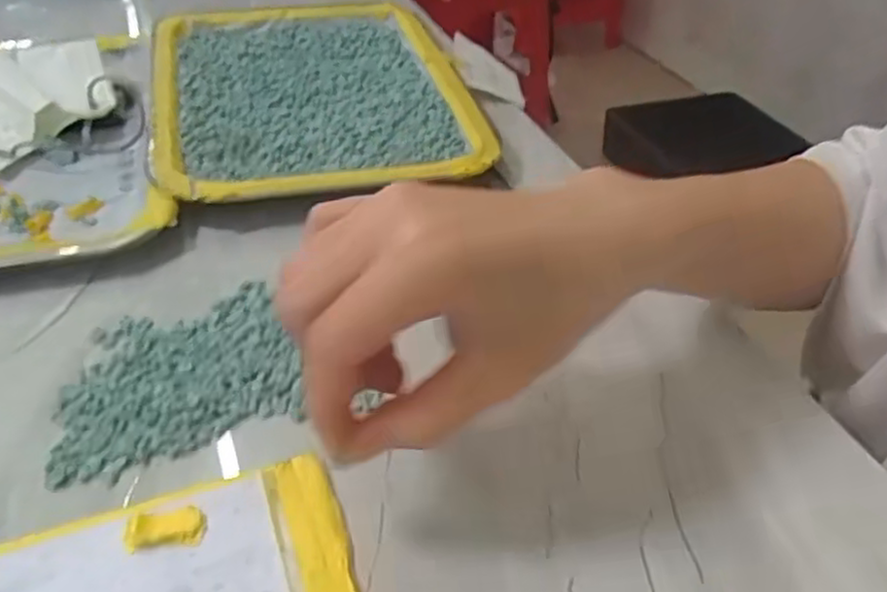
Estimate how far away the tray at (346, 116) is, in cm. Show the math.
Endpoints: (150, 159), (496, 133)
Physical size: about 21.9 cm
Apparent size = sqrt((496 - 150)^2 + (159 - 133)^2) = 347 px
Focal length: about 740 px
Depth = focal length * physical size / apparent size = 740 * 21.9 / 347 = 46.7 cm
